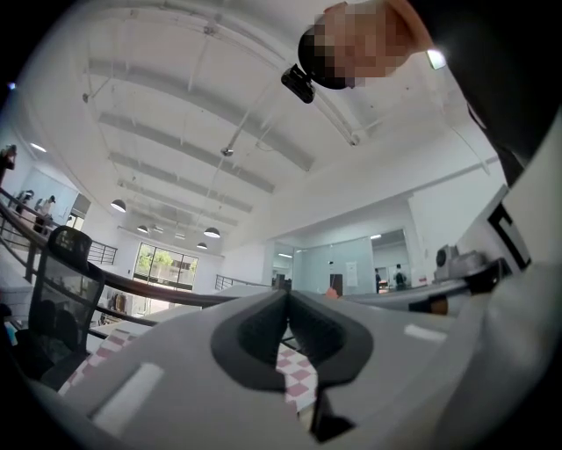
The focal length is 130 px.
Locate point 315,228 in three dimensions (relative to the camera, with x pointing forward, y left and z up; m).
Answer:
(2.674, -0.634, -0.069)

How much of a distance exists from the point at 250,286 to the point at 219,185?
2.95m

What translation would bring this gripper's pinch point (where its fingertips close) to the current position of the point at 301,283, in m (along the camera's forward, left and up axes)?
(4.178, -0.570, -1.944)

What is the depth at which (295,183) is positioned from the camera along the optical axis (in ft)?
10.52

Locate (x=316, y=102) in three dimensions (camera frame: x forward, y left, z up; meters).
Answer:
(1.420, -0.438, 1.681)

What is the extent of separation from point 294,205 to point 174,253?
196.77 inches

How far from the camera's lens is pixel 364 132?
5.680 ft

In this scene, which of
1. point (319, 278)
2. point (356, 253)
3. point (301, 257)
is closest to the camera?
point (356, 253)

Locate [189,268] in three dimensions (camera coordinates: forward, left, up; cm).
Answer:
(456.1, 384.2, -176.8)

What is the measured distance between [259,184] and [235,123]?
177.4cm

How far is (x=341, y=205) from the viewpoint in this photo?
6.799 ft

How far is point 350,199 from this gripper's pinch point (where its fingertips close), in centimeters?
216.2

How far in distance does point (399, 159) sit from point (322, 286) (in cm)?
366.8

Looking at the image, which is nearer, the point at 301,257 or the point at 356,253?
the point at 356,253

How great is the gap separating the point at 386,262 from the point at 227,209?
547.2 centimetres

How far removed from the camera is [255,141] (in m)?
2.23

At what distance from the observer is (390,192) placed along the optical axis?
4.863ft

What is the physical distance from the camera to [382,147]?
5.422 feet

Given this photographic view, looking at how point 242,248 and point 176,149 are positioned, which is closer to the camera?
point 176,149

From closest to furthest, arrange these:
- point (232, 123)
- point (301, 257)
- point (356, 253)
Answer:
1. point (232, 123)
2. point (356, 253)
3. point (301, 257)

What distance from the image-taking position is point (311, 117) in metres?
1.82

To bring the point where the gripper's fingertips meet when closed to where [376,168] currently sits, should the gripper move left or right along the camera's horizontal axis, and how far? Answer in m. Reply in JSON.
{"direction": "right", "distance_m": 1.379}

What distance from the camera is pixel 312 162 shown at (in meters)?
2.80

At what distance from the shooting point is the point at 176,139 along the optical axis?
2223 mm

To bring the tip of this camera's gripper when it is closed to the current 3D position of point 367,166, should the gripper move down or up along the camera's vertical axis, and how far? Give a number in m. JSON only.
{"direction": "up", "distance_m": 0.981}

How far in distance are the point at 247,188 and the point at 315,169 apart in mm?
2060

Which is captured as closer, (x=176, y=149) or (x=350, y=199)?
(x=350, y=199)
